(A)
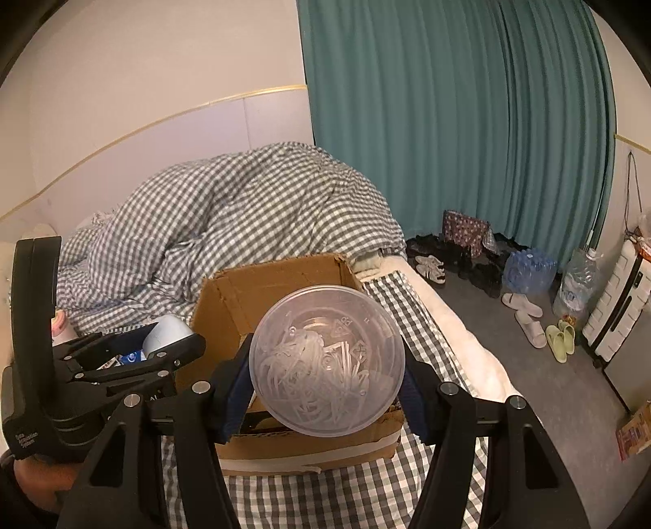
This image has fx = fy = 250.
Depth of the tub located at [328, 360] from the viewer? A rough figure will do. 9 centimeters
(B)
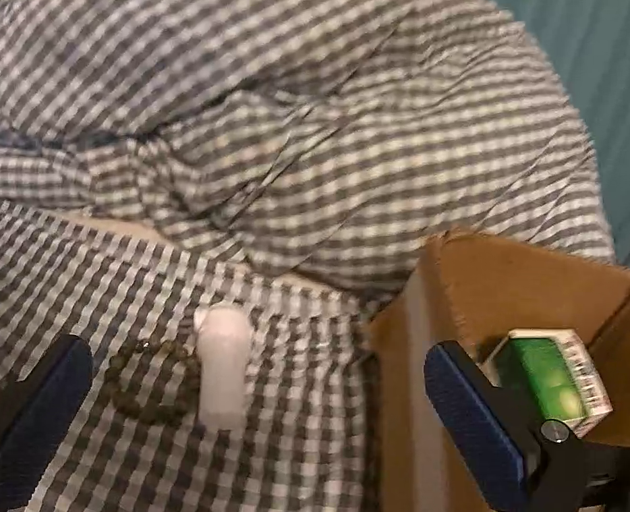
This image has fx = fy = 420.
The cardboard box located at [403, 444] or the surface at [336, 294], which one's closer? the cardboard box located at [403, 444]
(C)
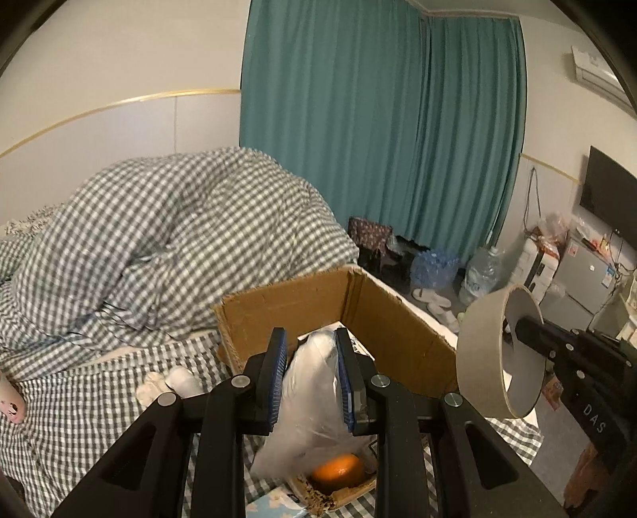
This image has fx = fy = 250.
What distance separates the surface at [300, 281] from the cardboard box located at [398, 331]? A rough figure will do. 16 centimeters
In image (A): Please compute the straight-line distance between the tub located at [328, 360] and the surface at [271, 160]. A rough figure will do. 58 centimeters
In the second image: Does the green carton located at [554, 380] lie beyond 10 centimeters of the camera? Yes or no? yes
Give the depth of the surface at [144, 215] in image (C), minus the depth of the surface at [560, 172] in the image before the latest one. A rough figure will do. -6 centimeters
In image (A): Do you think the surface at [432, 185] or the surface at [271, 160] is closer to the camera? the surface at [271, 160]
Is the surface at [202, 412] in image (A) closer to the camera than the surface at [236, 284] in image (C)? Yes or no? yes
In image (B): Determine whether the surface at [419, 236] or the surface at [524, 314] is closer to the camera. the surface at [524, 314]
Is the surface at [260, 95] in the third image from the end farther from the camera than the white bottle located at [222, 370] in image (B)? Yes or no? yes
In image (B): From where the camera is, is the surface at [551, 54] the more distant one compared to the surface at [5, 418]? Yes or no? yes
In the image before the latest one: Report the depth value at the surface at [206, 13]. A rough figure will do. 30 centimeters
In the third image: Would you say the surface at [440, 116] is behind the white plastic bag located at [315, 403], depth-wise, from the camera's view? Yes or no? yes
